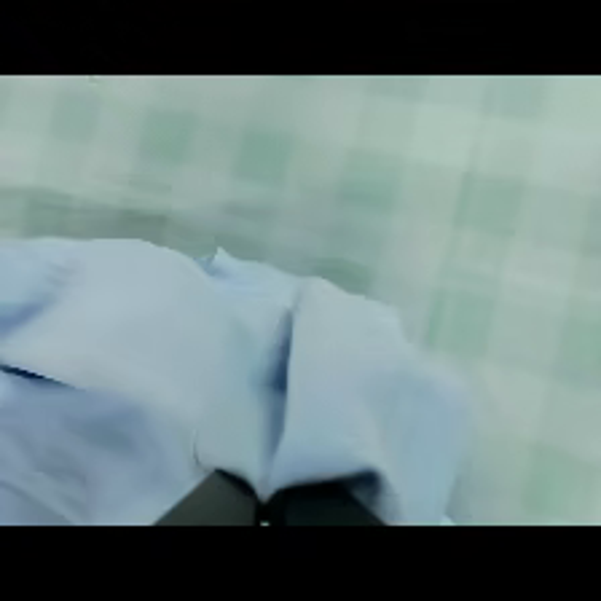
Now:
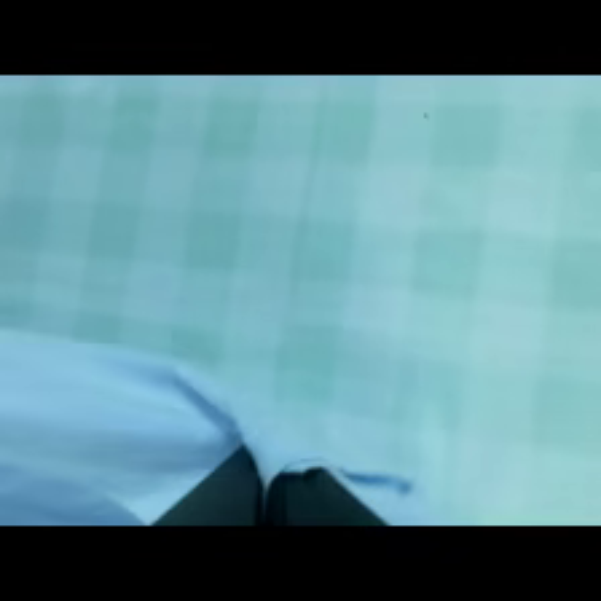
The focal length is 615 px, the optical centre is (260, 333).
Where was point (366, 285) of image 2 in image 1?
[536, 242]
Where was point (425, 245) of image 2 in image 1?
out of view
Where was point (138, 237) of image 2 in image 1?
[294, 165]
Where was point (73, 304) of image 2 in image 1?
[215, 225]
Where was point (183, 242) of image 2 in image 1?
[343, 176]
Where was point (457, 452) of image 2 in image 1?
out of view
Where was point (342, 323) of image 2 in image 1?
[505, 277]
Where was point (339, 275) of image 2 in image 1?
[509, 228]
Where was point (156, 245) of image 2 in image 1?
[313, 176]
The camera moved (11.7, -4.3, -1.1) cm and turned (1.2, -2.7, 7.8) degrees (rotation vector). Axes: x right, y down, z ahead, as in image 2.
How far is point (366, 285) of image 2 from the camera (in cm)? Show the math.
In image 1: (536, 242)
Lens distortion: small
Corrected for the turn = (536, 242) rotated by (-1.2, 2.7, -7.8) degrees = (556, 214)
Parallax in x = 556 - 366 = 190 px
Pixels from centre = 556 - 260 = 296 px
Depth = (focal length * move right - pixels from centre * move ahead) / parallax = (615 * 11.7 - 296 * (-1.1)) / 190 = (7195.5 - (-325.6)) / 190 = 7521.1 / 190 = 39.6 cm
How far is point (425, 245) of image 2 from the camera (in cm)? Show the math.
In image 1: out of view, so can't triangulate
Depth by eye ~ 38.4 cm
